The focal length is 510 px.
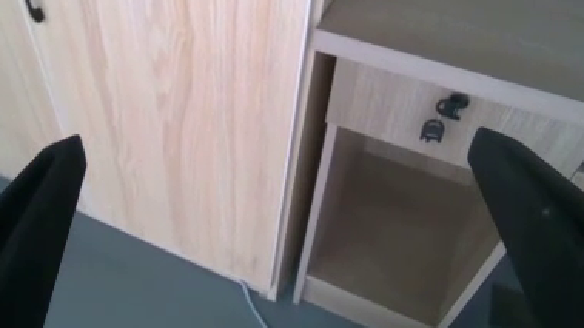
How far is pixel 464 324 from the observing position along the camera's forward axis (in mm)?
1059

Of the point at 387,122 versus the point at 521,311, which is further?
the point at 521,311

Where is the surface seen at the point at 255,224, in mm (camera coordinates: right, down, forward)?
(-64, 102, 843)

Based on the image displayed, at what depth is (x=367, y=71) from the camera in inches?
23.03

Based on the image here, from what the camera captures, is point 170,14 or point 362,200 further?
point 362,200

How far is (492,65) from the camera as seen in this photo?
550 millimetres

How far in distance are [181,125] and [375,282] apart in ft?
1.632

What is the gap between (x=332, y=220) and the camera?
101.7 centimetres

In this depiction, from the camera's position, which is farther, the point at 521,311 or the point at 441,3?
the point at 521,311

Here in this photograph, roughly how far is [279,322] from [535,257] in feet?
3.145

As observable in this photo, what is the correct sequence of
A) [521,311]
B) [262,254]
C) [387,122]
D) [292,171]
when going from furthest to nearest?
[521,311]
[262,254]
[292,171]
[387,122]

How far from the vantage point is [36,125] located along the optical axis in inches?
34.08

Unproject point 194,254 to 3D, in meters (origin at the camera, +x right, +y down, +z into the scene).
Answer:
(-0.193, 0.181, 0.978)

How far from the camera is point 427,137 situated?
60.7 cm

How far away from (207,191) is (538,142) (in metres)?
0.477

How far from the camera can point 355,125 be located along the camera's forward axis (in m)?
0.650

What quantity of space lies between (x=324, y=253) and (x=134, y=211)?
380 millimetres

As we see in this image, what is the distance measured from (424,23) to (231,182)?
364 millimetres

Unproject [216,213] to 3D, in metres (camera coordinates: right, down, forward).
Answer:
(-0.131, 0.086, 0.857)

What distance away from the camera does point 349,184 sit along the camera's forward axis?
1112mm

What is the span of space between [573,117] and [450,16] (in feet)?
0.557

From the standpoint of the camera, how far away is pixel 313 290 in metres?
1.009

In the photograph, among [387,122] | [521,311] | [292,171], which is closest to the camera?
[387,122]
